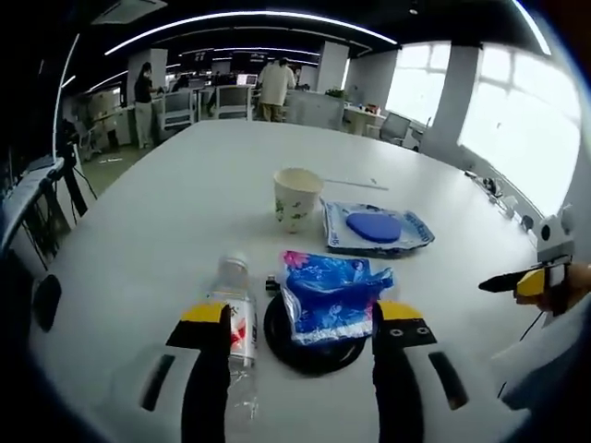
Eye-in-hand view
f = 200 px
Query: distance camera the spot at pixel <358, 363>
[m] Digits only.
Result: 0.16
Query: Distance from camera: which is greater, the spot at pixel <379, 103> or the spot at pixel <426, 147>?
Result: spot at pixel <379, 103>
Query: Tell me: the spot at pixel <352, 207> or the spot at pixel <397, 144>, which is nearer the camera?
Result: spot at pixel <352, 207>
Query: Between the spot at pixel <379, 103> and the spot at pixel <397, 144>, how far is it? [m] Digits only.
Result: 2.13
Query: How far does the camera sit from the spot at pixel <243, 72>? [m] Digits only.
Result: 2.40
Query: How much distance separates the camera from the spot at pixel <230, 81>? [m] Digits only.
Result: 2.44
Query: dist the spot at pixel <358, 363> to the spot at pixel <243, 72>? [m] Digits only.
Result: 3.54
